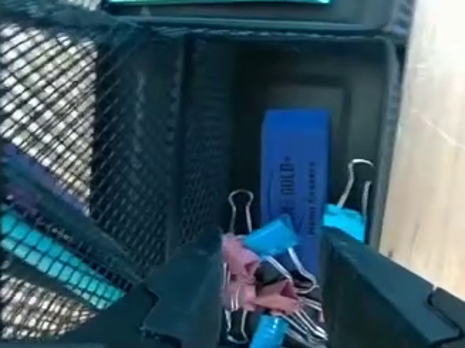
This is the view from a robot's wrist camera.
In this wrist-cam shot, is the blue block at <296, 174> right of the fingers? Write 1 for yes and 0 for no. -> 1
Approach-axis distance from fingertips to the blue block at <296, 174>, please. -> Approximately 0.042 m.
